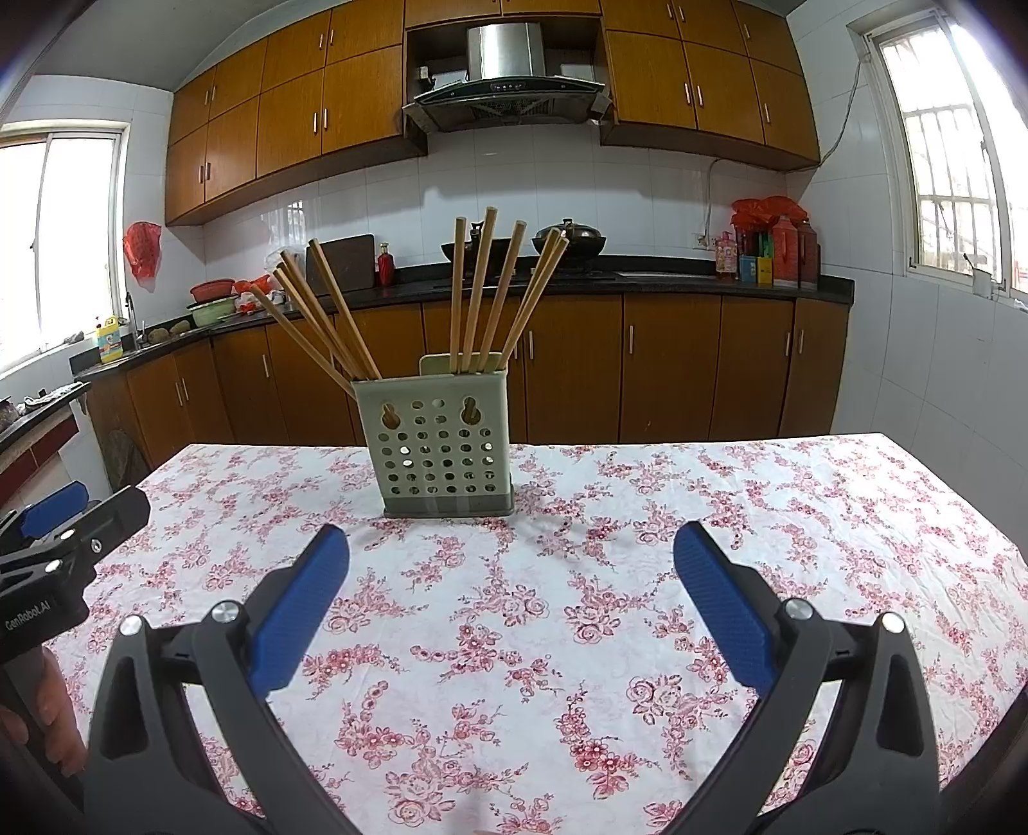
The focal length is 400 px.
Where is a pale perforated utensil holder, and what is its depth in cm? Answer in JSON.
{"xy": [437, 433], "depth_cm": 33.4}
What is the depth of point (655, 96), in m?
1.195
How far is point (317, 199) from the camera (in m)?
1.762
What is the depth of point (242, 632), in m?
0.059
